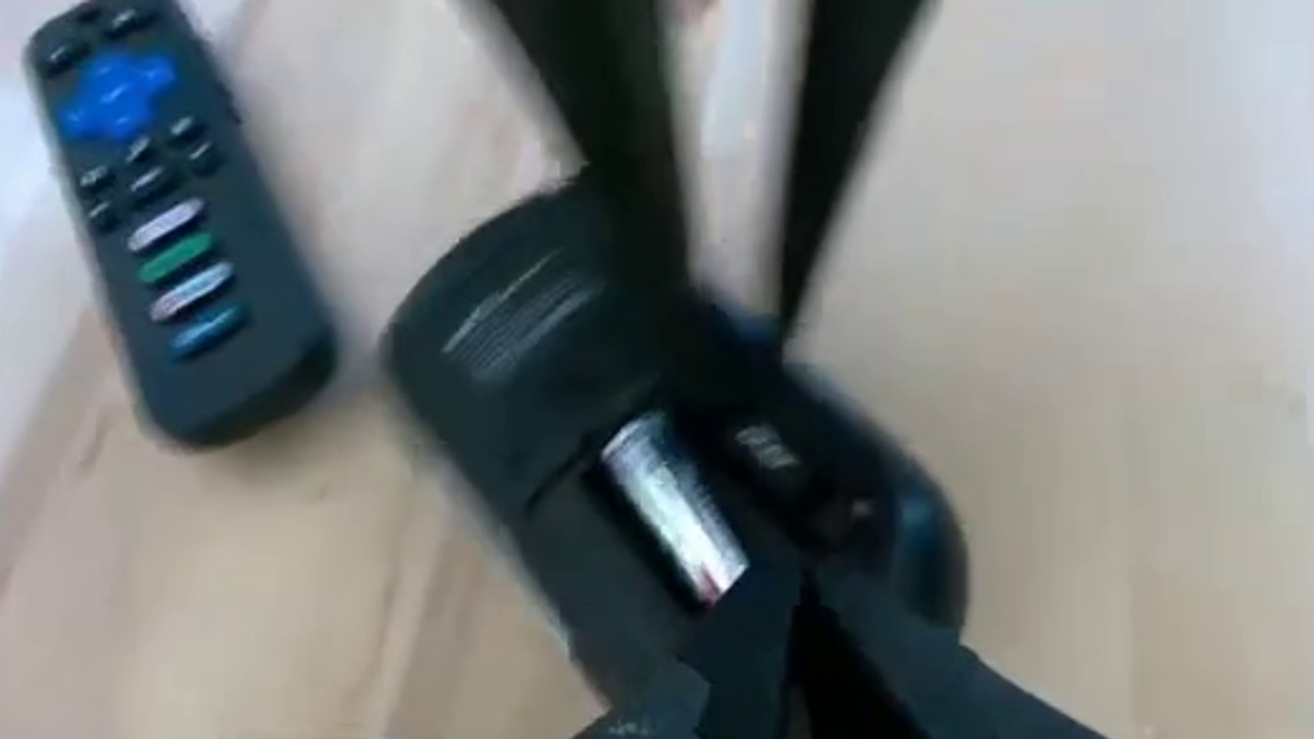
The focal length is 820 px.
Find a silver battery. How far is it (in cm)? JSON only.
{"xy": [662, 505], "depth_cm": 12.1}
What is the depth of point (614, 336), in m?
0.133
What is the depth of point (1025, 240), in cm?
16.5
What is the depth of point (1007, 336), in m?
0.157
